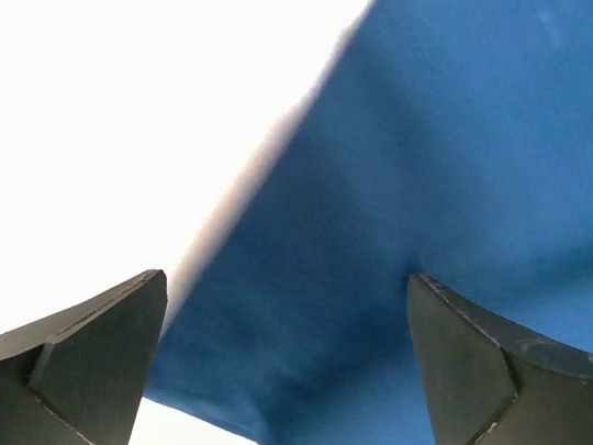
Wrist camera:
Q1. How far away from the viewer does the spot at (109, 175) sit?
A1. About 14.4 centimeters from the camera.

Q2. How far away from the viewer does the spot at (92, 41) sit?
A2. About 12.5 centimeters from the camera.

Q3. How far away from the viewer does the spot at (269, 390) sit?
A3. About 18.4 centimeters from the camera.

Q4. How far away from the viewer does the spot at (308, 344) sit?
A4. About 16.8 centimeters from the camera.

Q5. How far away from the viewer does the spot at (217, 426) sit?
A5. About 19.8 centimeters from the camera.

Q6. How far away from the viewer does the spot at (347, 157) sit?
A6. About 13.3 centimeters from the camera.

